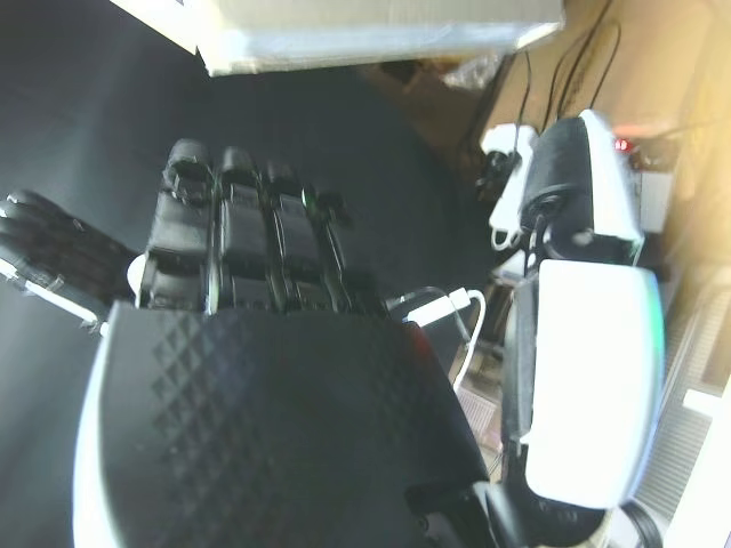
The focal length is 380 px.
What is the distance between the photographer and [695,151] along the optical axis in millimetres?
517

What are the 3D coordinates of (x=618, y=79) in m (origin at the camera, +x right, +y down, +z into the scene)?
(0.351, -0.323, 0.539)

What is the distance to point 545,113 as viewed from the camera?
0.621 meters

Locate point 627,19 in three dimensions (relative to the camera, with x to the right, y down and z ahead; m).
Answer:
(0.375, -0.421, 0.548)

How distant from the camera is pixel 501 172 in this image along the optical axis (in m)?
0.713

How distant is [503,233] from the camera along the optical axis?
0.801 meters

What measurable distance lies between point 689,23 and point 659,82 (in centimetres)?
10.1

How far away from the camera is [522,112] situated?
0.659 metres

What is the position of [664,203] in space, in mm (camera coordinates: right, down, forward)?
(426, -144, 553)

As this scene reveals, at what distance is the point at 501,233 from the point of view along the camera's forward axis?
801 mm

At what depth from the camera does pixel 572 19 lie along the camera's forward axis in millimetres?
616

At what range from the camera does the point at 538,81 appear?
648 mm

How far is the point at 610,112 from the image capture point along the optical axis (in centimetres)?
53.6
